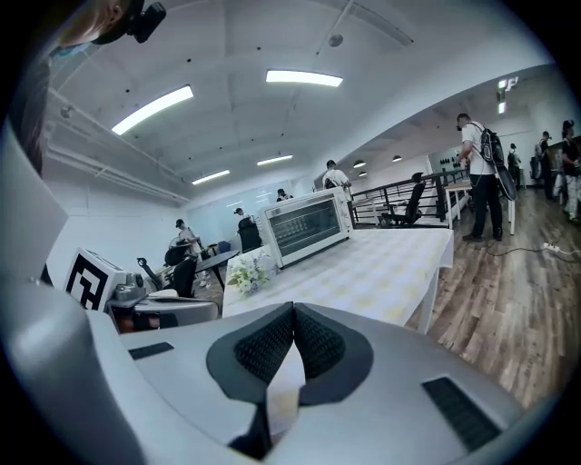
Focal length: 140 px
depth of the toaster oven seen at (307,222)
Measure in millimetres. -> 605 mm
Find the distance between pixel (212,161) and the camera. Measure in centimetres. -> 412.9 cm
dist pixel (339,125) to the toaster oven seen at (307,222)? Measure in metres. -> 4.167 m
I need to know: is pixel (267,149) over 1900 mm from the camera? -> Yes
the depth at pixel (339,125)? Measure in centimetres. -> 321.8 cm
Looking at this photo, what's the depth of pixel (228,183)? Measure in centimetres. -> 465.5 cm
